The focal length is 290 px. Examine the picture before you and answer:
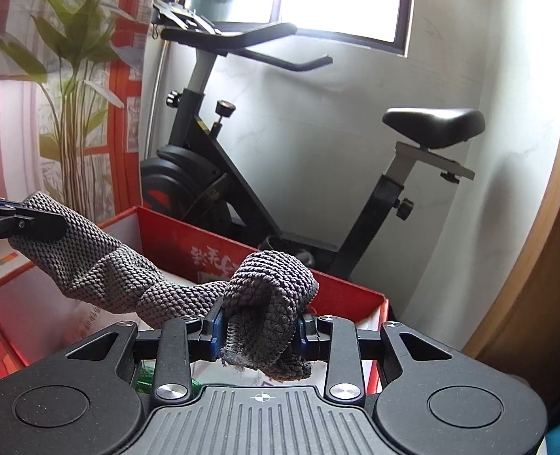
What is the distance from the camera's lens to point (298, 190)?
3.477 ft

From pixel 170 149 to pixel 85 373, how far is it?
2.855 ft

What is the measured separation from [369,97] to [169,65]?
0.783 metres

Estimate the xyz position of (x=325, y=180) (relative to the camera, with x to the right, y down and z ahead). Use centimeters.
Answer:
(15.9, -16.2, 101.2)

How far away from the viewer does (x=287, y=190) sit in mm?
1075

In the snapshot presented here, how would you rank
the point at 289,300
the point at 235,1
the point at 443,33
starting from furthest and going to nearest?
the point at 235,1, the point at 443,33, the point at 289,300

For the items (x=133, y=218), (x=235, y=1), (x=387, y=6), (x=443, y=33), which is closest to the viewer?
(x=133, y=218)

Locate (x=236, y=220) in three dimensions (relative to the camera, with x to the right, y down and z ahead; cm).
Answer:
(-13.1, -2.0, 89.2)

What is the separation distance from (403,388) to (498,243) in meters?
0.588

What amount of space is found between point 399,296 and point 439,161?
2.109 ft

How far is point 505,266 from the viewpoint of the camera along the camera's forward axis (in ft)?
1.370

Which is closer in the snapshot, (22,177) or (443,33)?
(22,177)

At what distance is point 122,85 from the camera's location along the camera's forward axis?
0.589m

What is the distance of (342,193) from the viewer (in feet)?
3.302

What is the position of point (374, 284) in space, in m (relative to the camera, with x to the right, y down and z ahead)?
(0.371, 0.218, 1.097)

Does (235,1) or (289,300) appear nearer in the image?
(289,300)

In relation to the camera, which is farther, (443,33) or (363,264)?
(363,264)

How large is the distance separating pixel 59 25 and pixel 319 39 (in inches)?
30.66

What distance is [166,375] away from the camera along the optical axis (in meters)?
0.061

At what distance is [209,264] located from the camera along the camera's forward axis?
0.320 meters

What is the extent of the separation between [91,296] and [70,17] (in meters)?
0.600

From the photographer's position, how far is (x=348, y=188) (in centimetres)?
99.4

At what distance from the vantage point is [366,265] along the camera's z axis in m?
1.080
